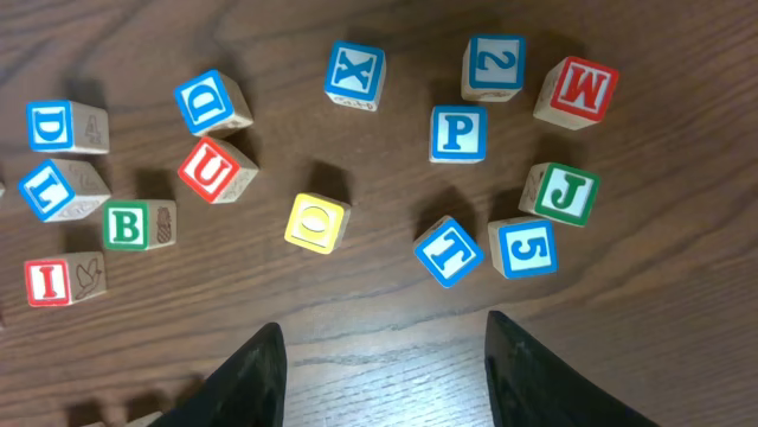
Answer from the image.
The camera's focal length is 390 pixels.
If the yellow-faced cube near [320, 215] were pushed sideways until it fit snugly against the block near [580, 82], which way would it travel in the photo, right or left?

right

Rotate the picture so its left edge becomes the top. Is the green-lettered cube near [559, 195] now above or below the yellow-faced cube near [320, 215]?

below

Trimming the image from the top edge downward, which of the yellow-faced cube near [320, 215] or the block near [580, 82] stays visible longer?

the yellow-faced cube

